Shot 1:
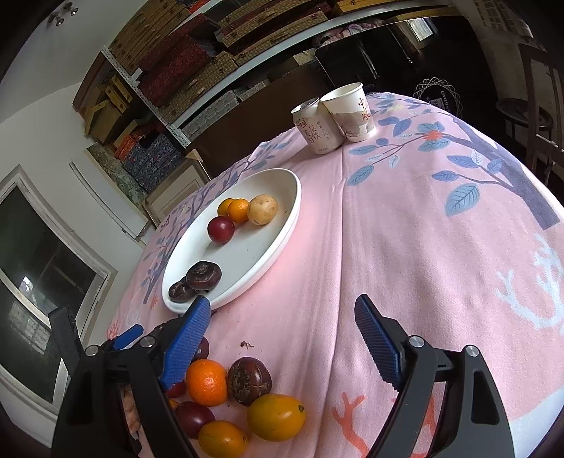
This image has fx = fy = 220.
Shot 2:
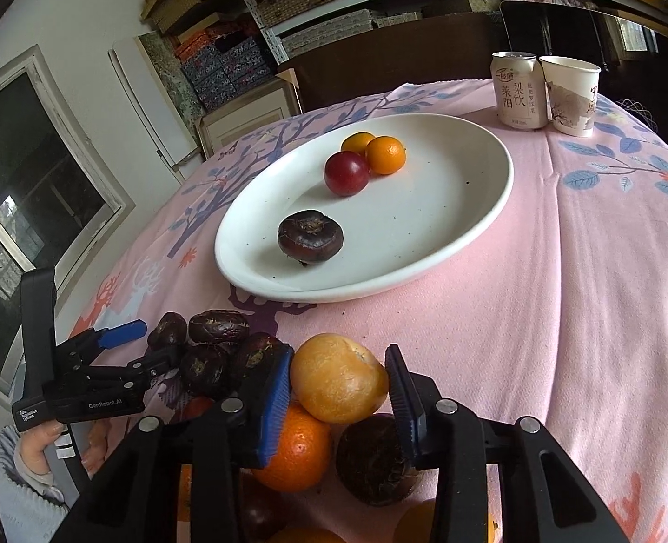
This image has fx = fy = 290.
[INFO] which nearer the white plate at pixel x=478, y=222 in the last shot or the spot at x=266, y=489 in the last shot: the spot at x=266, y=489 in the last shot
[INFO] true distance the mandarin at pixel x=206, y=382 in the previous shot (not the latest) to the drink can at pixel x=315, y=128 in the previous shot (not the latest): 14.1 inches
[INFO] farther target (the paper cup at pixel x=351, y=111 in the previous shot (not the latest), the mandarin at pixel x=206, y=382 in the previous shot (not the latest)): the paper cup
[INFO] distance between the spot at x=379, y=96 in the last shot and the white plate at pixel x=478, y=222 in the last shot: 16.9 inches
